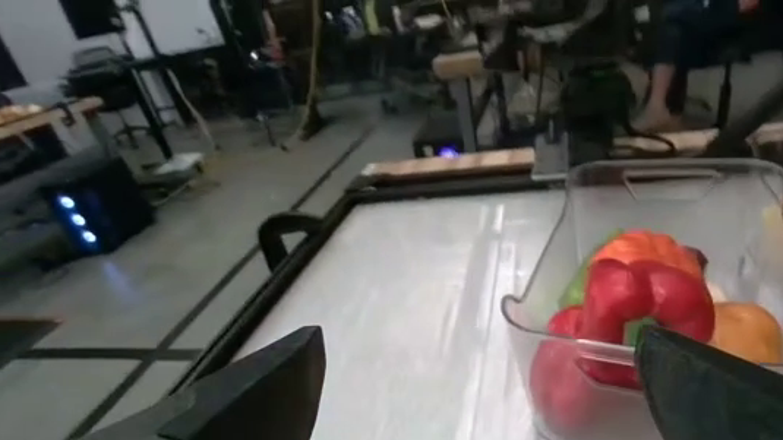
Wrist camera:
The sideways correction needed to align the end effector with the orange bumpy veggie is 13.0 centimetres to the right.
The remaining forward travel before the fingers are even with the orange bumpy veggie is 21.8 centimetres.
